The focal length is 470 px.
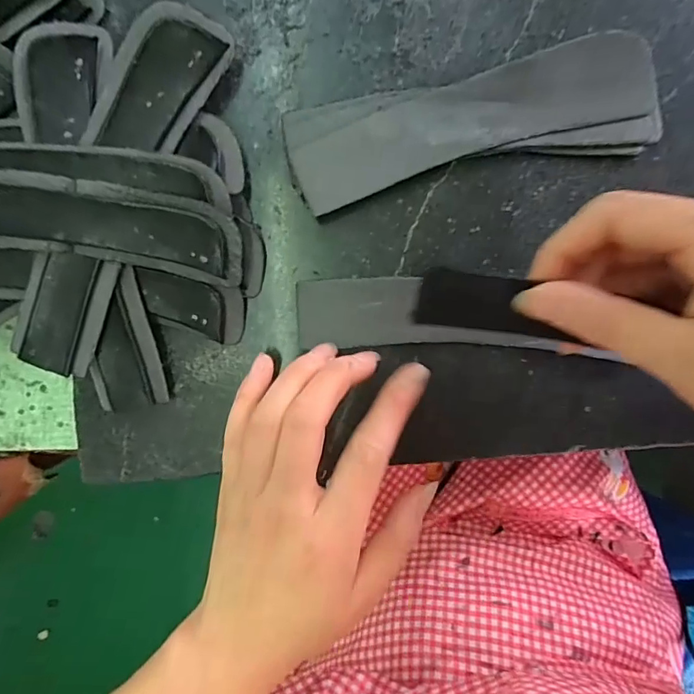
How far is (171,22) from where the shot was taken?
8.20 inches

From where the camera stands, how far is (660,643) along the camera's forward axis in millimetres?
316

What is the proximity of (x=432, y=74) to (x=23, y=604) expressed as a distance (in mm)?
1335

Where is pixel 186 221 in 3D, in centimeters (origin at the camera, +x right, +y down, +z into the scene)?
(-7.3, -5.7, 21.2)

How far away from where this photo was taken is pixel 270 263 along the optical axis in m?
0.243

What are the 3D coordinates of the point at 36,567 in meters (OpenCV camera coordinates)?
(-0.688, 0.488, 1.039)

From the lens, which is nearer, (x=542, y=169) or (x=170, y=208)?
(x=170, y=208)

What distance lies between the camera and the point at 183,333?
9.76 inches

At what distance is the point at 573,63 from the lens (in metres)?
0.224

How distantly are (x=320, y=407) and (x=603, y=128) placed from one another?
0.645ft

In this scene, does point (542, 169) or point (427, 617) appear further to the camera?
point (427, 617)

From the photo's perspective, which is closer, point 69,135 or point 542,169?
point 69,135

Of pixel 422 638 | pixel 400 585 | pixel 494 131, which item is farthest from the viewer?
pixel 400 585

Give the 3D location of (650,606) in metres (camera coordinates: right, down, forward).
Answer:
(0.217, 0.186, 0.336)

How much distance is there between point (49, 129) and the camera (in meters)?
0.209

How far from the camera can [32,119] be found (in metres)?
0.207

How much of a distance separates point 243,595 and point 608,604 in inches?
10.14

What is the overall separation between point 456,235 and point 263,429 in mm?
138

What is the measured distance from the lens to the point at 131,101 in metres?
0.213

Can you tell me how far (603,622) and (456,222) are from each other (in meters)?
0.277

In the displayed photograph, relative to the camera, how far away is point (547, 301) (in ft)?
0.568

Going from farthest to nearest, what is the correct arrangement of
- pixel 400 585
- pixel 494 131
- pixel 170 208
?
pixel 400 585
pixel 494 131
pixel 170 208

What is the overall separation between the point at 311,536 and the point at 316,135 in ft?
0.614
